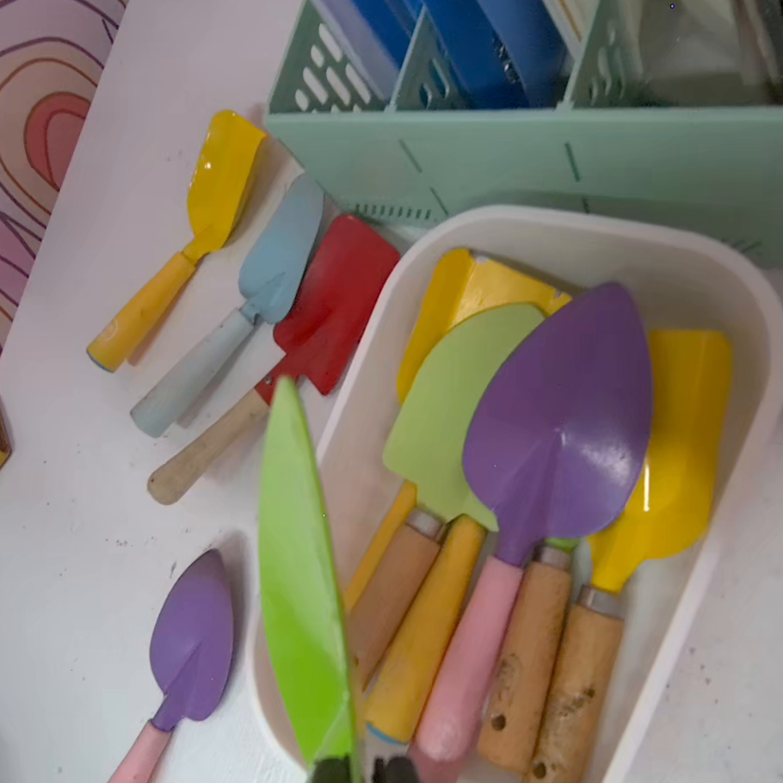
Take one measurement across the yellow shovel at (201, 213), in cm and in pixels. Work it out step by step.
True span ≈ 19.4 cm
Endpoints: (117, 368), (251, 124)
Span in the image = √((251 − 117)² + (368 − 124)²) = 278 px
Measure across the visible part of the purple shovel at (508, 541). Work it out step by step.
True span ≈ 18.7 cm
Endpoints: (422, 714), (631, 296)
Span in the image = √((631 − 422)² + (714 − 296)²) = 467 px
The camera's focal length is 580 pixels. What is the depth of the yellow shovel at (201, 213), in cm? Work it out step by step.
Distance = focal length × true span ÷ span in the image = 580 × 19.4 ÷ 278 = 40.5 cm
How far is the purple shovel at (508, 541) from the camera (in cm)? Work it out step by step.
Distance = focal length × true span ÷ span in the image = 580 × 18.7 ÷ 467 = 23.2 cm
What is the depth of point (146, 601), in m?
0.409
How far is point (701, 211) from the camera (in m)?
0.235
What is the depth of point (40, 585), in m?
0.473
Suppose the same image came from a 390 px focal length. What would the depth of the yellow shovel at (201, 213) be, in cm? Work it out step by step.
Distance = focal length × true span ÷ span in the image = 390 × 19.4 ÷ 278 = 27.2 cm
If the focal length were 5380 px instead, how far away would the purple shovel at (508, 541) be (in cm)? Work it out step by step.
Distance = focal length × true span ÷ span in the image = 5380 × 18.7 ÷ 467 = 215.4 cm
